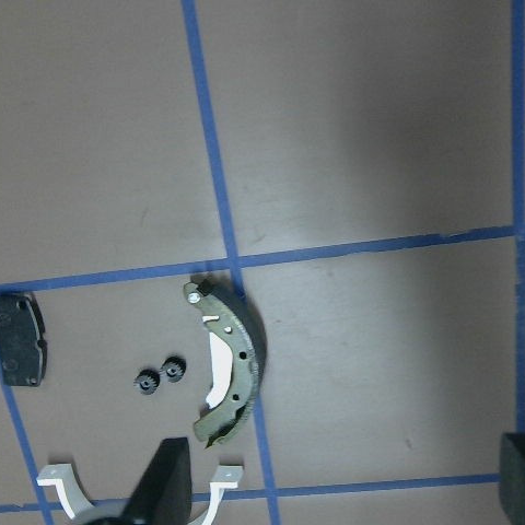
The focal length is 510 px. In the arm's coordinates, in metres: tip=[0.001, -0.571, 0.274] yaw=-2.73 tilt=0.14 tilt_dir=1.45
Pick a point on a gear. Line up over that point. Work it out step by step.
Gear: pixel (148, 382)
Going straight down, the gripper lands at: (341, 256)
Offset right in the picture ≈ -0.181 m
Offset up in the picture ≈ -0.119 m
Picture right, in the arm's axes = (cos(yaw), sin(yaw)) = (cos(-2.73), sin(-2.73)) = (-0.916, -0.400)
Picture up, in the arm's axes = (-sin(yaw), cos(yaw)) = (0.400, -0.916)
Move = offset right * picture right + offset up * picture up = -0.181 * (-0.916, -0.400) + (-0.119) * (0.400, -0.916) = (0.118, 0.181) m
Goal = tip + move = (0.001, -0.571) + (0.118, 0.181) = (0.119, -0.390) m
Length of the move = sqrt(0.118^2 + 0.181^2) = 0.216 m
Lined up before moving (within 0.02 m)? 0.216 >= 0.02, so no
